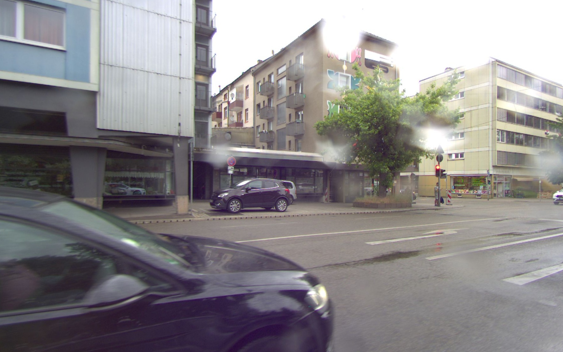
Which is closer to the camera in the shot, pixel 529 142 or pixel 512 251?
pixel 512 251

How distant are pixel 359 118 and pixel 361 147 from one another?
94.2 inches

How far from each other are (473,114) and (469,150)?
502cm

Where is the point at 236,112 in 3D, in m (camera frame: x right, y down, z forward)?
(-6.73, -9.20, 45.93)

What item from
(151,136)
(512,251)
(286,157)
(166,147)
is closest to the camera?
(512,251)

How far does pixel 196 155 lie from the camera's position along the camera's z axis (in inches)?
764

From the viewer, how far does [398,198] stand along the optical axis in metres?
20.5

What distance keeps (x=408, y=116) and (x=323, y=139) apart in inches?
431

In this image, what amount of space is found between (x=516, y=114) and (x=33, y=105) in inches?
2284

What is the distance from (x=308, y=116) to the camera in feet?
96.2

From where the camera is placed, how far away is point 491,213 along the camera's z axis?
540 inches

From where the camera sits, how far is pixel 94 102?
457 inches

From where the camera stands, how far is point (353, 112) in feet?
63.7

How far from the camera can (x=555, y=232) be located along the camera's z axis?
859 centimetres

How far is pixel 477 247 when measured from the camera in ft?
22.0

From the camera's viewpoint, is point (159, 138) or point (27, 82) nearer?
point (27, 82)

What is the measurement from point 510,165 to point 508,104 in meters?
8.82

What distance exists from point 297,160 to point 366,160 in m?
5.19

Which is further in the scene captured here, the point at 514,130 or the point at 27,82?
the point at 514,130

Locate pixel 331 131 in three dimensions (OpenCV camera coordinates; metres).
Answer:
(3.18, -2.73, 19.54)

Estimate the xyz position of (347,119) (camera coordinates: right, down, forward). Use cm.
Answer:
(400, -330, 1856)

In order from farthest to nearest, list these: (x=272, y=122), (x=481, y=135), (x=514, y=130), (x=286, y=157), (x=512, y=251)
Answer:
(x=514, y=130) > (x=481, y=135) > (x=272, y=122) > (x=286, y=157) > (x=512, y=251)

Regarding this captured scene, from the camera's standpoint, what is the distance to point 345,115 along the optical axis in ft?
63.3
